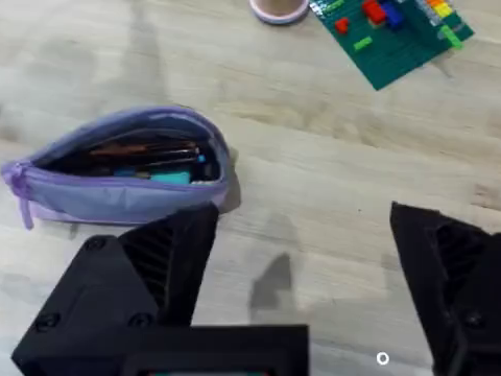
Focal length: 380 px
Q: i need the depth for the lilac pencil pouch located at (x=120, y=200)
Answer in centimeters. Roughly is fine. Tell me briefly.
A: The lilac pencil pouch located at (x=120, y=200) lies at roughly 34 cm from the camera.
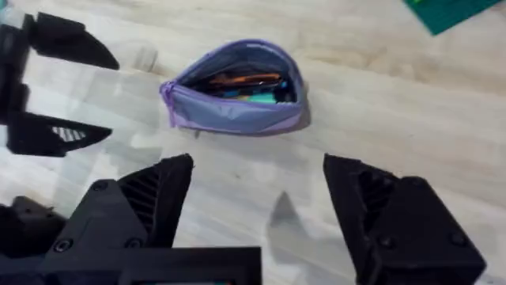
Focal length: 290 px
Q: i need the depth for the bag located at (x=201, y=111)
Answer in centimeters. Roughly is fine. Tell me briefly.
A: The bag located at (x=201, y=111) lies at roughly 40 cm from the camera.
